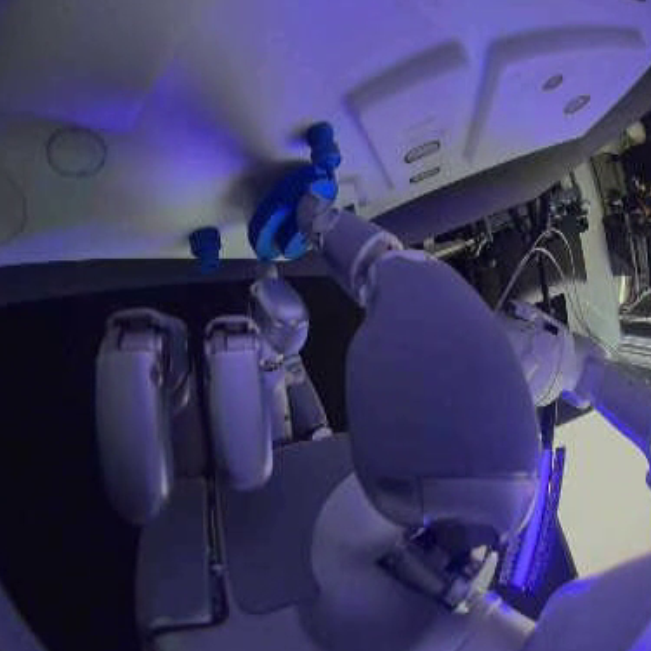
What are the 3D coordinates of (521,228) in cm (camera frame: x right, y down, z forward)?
(62.0, -23.4, 54.7)

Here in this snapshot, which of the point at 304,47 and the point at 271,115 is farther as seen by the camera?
the point at 271,115

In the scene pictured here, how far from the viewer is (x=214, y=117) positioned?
6.6 cm

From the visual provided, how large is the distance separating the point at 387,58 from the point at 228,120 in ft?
0.21

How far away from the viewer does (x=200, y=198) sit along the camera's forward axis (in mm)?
110

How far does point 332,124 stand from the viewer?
3.62 inches

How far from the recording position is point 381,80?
2.77 inches

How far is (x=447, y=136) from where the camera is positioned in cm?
10.6

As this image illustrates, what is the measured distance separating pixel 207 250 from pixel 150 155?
80 millimetres

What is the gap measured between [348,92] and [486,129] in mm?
100

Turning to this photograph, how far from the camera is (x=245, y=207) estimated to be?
5.46 inches

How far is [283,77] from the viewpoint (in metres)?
0.06

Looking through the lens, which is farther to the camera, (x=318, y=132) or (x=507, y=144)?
(x=507, y=144)

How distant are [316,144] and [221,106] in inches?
1.77

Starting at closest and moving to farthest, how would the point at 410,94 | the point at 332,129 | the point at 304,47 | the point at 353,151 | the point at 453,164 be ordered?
the point at 304,47 → the point at 410,94 → the point at 332,129 → the point at 353,151 → the point at 453,164

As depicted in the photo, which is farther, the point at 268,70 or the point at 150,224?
the point at 150,224

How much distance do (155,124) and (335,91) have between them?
0.226 feet

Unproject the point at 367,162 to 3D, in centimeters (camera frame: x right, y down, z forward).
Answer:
(2.7, -8.4, 13.3)

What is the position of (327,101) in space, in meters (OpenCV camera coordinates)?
(0.000, -0.073, 0.078)

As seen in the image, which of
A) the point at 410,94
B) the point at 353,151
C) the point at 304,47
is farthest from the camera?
the point at 353,151

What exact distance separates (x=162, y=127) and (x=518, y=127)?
0.20 m

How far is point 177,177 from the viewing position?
8.6 cm

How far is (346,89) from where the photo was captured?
74 mm
